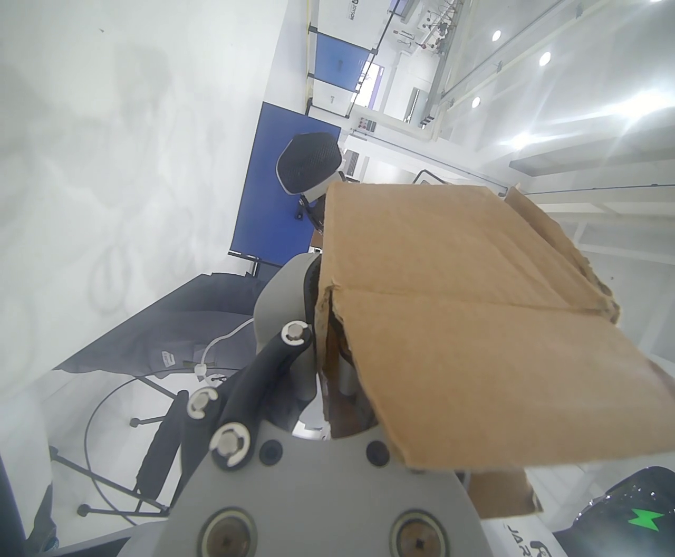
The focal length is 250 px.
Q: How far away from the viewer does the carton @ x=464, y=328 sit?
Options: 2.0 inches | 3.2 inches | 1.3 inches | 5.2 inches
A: 3.2 inches
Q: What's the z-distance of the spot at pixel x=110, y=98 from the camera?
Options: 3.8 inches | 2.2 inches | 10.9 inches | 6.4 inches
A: 6.4 inches
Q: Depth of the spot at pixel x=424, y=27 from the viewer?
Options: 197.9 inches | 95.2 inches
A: 197.9 inches
